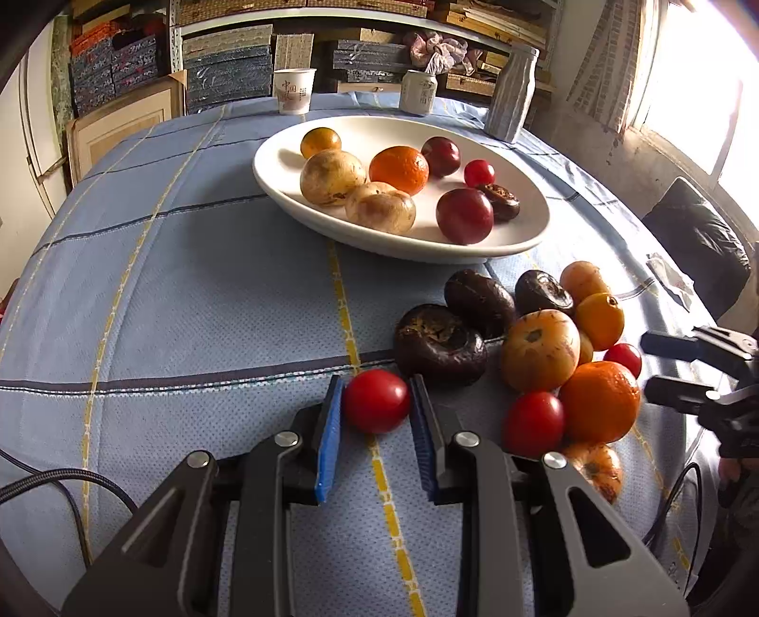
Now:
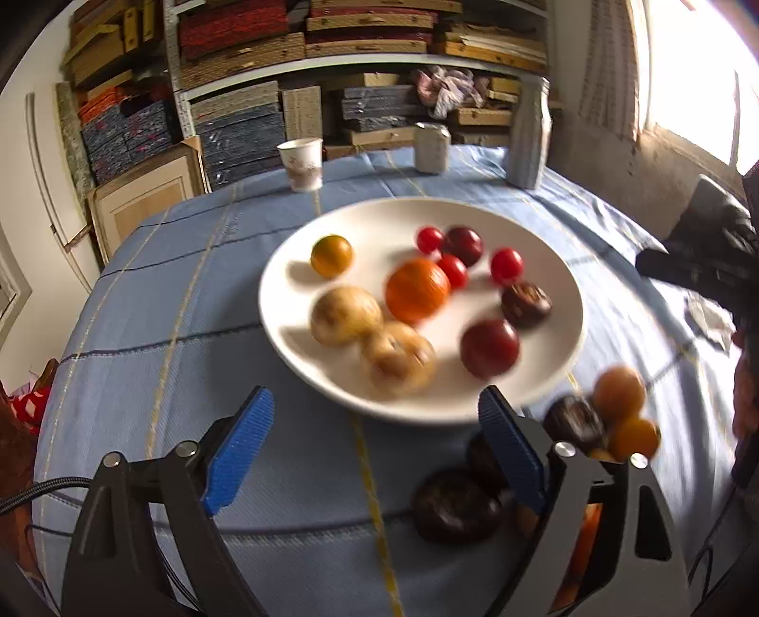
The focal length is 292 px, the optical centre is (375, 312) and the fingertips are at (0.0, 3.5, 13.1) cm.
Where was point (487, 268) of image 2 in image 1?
[462, 176]
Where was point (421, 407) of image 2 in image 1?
[403, 237]
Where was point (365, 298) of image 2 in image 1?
[355, 161]
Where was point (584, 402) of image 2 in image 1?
[553, 279]
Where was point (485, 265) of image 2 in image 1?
[461, 174]
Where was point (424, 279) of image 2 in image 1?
[408, 157]
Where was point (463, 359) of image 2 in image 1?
[440, 223]
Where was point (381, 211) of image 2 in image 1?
[368, 122]
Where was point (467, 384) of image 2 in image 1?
[443, 240]
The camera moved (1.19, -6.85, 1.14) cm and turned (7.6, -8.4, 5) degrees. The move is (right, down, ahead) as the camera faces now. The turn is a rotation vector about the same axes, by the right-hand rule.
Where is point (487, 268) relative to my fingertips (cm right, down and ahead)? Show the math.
Same point in image 1: (462, 176)
Lens distortion: too large to triangulate
Estimated depth ≈ 25.9 cm
Right of the camera ≈ 10.6 cm
Down from the camera ≈ -4.1 cm
From the fingertips = (right, down, depth) - fingertips = (10.6, -4.1, 25.9) - (0.0, 3.5, 13.1) = (10.6, -7.6, 12.8) cm
Between the fingers? no
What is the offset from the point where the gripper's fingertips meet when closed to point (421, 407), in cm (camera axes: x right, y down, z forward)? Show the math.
Same point in image 1: (403, 237)
Lens distortion: small
Without the rotation = (403, 237) rotated by (-7.6, 8.4, -5) degrees = (441, 272)
Shift in y = 272 - 407 = -135 px
Pixels from centre = 272 - 312 = -40 px
Depth = (focal length × move down - pixels from centre × move ahead) / shift = (292 × (-6.85) - (-40) × 1.14) / (-135) = (-2000.2 - (-45.6)) / (-135) = -1954.6 / (-135) = 14.5 cm
Right of the camera ≈ 2.4 cm
Down from the camera ≈ 4.9 cm
From the fingertips = (right, down, depth) - fingertips = (2.4, 4.9, 14.5) - (0.0, 3.5, 13.1) = (2.4, 1.4, 1.4) cm
Between the fingers? maybe
